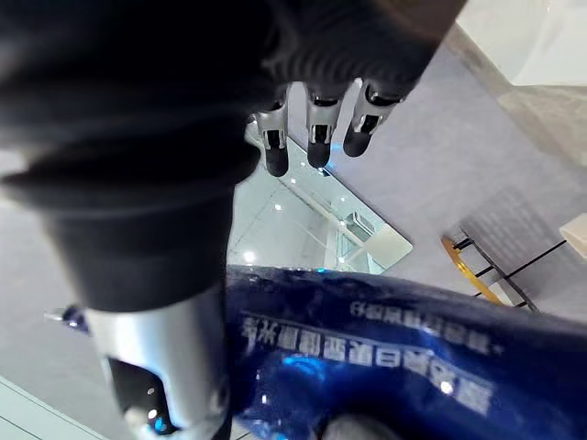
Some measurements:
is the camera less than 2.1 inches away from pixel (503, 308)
no
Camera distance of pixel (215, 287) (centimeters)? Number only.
6.3
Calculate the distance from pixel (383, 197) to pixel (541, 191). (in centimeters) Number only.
31.9
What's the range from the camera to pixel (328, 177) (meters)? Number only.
0.665
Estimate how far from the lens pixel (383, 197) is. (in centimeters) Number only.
65.6
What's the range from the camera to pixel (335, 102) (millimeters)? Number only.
167
